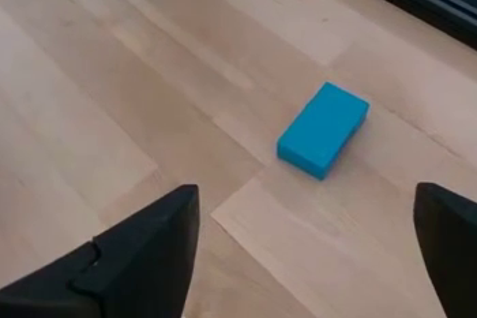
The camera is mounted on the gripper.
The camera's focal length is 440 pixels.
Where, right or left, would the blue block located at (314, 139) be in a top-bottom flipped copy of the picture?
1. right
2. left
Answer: 1
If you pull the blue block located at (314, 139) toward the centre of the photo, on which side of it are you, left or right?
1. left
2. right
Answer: 1
